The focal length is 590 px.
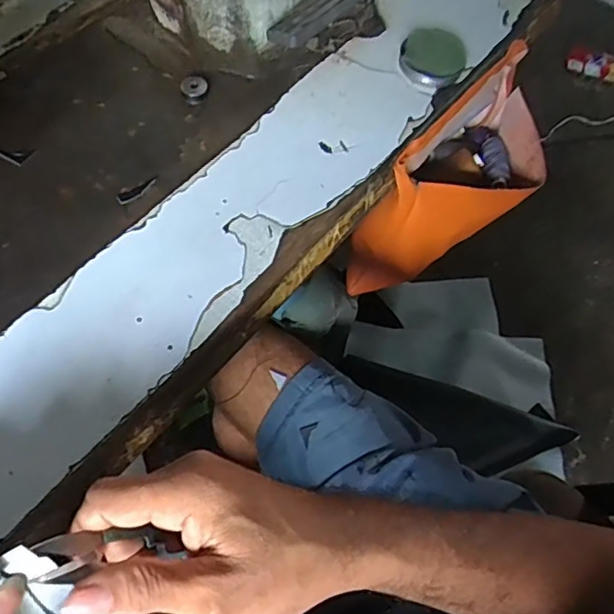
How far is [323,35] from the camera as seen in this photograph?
515 mm

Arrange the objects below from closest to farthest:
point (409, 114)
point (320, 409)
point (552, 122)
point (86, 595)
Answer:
point (86, 595), point (409, 114), point (320, 409), point (552, 122)

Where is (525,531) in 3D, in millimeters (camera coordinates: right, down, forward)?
(134, 138, 359)

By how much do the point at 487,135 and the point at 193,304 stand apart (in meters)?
0.382

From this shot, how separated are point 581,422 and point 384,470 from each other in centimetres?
81.3

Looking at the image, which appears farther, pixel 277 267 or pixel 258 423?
pixel 258 423

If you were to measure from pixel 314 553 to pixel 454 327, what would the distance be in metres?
0.956

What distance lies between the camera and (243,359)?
1.857 ft

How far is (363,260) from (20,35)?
357 millimetres

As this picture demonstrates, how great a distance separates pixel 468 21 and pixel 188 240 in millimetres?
335

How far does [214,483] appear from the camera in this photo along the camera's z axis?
0.270 meters

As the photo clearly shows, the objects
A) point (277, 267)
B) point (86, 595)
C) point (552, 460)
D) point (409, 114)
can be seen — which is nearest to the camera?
point (86, 595)

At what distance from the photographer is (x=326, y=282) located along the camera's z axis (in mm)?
612

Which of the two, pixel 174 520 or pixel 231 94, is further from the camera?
pixel 231 94

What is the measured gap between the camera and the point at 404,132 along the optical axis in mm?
462

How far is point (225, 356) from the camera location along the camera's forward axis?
396mm

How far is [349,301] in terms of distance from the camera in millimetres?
656

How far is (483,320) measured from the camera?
1.212 metres

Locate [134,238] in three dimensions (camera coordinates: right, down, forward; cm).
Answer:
(-11.7, -4.7, 39.9)

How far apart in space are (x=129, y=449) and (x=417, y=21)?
43.0cm

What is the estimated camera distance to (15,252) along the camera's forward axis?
393mm

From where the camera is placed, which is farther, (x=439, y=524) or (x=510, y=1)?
(x=510, y=1)

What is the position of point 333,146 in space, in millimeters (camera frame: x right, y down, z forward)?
(21, -123, 451)
